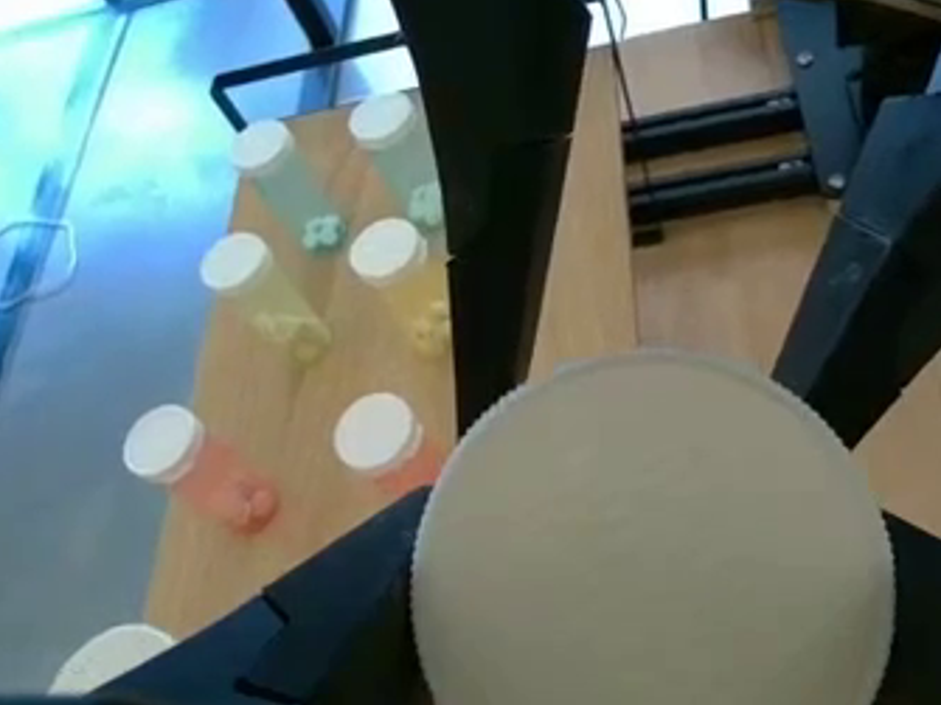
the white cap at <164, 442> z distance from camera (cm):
30.9
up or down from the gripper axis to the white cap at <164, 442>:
down
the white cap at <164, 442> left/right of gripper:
left
